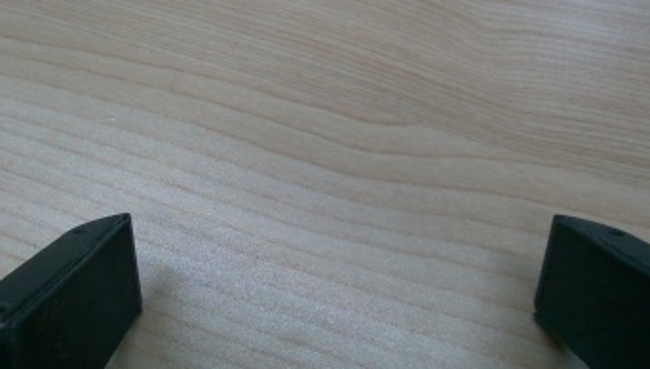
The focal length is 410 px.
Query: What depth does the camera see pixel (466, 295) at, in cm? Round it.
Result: About 10 cm from the camera.
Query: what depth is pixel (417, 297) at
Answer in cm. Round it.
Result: Looks like 10 cm.
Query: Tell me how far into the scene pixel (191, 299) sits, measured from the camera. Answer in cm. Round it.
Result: Pixel (191, 299) sits about 10 cm away.
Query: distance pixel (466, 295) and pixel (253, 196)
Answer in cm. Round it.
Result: Around 6 cm.
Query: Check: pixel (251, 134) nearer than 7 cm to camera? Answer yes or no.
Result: No
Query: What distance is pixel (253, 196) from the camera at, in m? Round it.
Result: Around 0.11 m.
